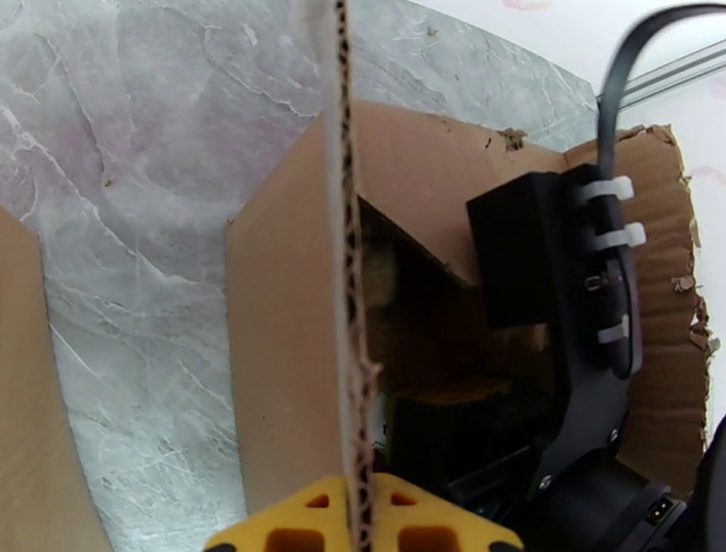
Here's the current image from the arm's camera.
How far into the scene is the spot at (647, 143), counting from the camera? Answer: 16.1 cm
In terms of depth, which comes first from the camera: the spot at (632, 432) or the spot at (112, 466)? Answer: the spot at (632, 432)
What's the camera depth reading for the spot at (143, 190)? Answer: 24.8 cm
Which one is more in the foreground, the spot at (149, 97) or the spot at (555, 319)? Answer: the spot at (555, 319)
What is the depth value of the spot at (614, 220)? Answer: 11.3 cm
